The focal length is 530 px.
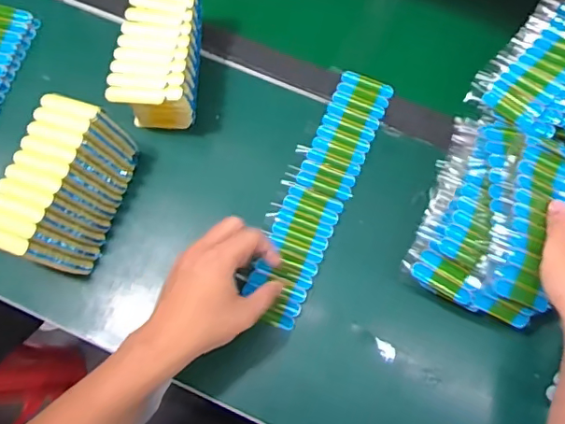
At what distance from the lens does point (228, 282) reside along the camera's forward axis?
1.534ft

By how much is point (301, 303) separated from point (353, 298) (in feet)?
0.179

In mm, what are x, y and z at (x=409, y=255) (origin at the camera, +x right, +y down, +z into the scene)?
(127, 43, 519)

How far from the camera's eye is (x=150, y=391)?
0.448 m

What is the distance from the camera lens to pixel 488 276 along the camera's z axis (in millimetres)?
479

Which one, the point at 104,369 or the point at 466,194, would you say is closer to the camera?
the point at 104,369

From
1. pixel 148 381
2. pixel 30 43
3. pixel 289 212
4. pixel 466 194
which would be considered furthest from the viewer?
pixel 30 43

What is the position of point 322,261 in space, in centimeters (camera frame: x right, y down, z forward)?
(4.3, 5.3, 55.8)

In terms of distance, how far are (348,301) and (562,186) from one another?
9.57 inches

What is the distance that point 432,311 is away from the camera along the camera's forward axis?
0.535 meters

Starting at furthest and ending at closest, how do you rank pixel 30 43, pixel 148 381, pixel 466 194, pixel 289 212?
pixel 30 43 → pixel 289 212 → pixel 466 194 → pixel 148 381

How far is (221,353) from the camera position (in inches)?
20.82

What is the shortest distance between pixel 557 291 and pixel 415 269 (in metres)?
0.128

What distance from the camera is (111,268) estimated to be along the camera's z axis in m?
0.585

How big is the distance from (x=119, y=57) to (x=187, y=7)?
0.090 meters

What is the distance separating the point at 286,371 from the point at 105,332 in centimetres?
20.5

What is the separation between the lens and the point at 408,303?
0.539 m

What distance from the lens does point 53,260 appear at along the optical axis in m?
0.525

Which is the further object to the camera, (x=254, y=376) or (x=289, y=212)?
(x=289, y=212)

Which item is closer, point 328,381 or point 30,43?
point 328,381

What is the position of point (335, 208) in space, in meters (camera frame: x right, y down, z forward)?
(0.059, -0.004, 0.581)

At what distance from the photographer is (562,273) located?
0.438 m

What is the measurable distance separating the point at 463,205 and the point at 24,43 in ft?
1.816
